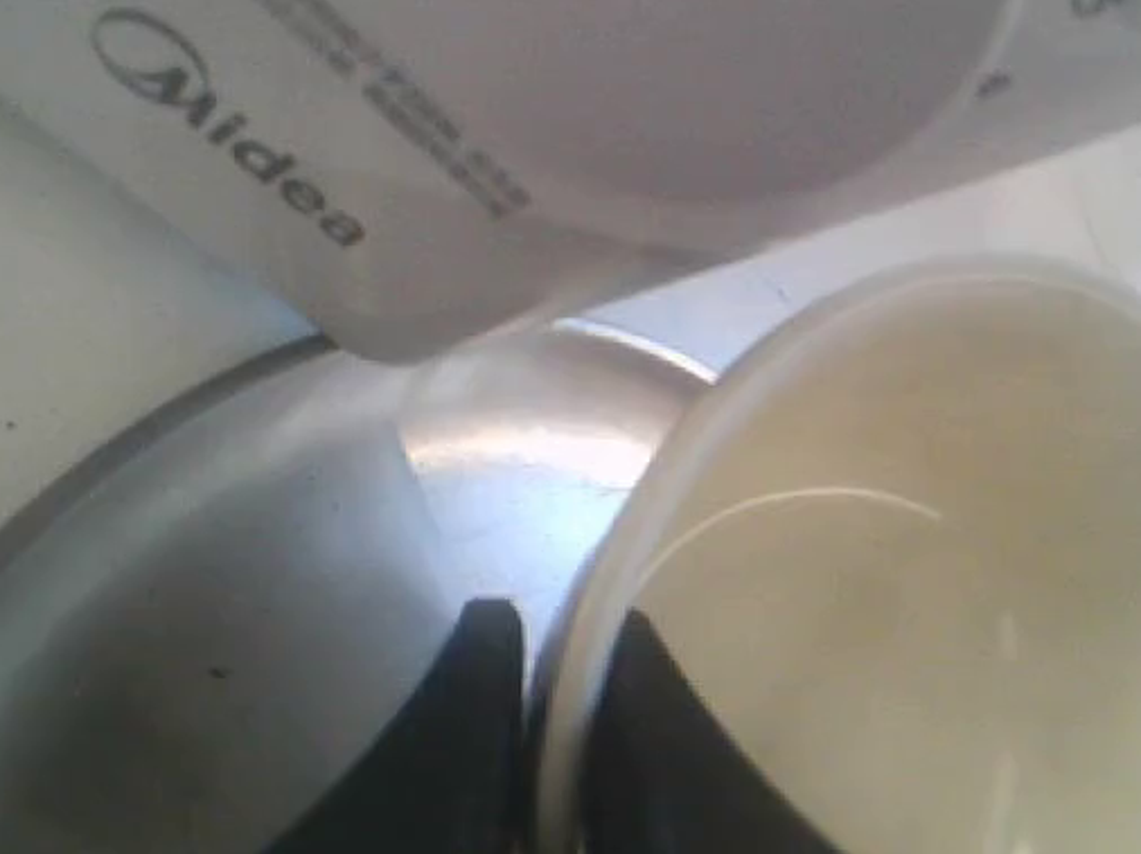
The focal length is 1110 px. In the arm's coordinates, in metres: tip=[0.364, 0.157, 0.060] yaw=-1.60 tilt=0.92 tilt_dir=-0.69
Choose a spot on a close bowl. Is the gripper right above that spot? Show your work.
Close bowl: pixel (921, 647)
Where the gripper would land: (337, 712)
Offset right in the image ≈ 0.069 m
Offset up in the image ≈ 0.010 m
Image right, in the arm's axes = (cos(yaw), sin(yaw)) = (cos(-1.60), sin(-1.60)) = (-0.029, -1.000)
Image up, in the arm's axes = (-sin(yaw), cos(yaw)) = (1.000, -0.029)
Move = offset right × image right + offset up × image up = 0.069 × (-0.029, -1.000) + 0.010 × (1.000, -0.029) = (0.008, -0.069) m
New position = tip + move = (0.364, 0.157) + (0.008, -0.069) = (0.372, 0.088) m
Distance to move = √(0.008² + (-0.069)²) = 0.069 m
Lined up (within 0.02 m)? 0.069 ≥ 0.02, so no
